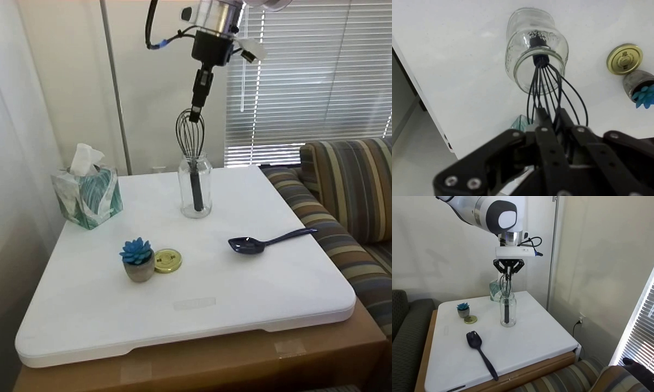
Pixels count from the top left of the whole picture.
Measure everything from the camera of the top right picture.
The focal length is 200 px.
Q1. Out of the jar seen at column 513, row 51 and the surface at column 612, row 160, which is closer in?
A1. The surface at column 612, row 160.

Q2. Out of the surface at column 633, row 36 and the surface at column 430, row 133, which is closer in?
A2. The surface at column 633, row 36.

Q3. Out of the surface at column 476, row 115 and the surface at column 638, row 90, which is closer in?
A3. The surface at column 638, row 90.

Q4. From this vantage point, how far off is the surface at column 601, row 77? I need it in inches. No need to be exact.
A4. 17 inches.

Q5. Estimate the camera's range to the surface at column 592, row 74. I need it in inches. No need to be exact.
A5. 17 inches.

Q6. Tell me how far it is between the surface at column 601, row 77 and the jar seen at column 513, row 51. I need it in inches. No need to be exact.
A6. 10 inches.

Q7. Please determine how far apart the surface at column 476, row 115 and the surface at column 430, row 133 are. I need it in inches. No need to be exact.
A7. 28 inches.

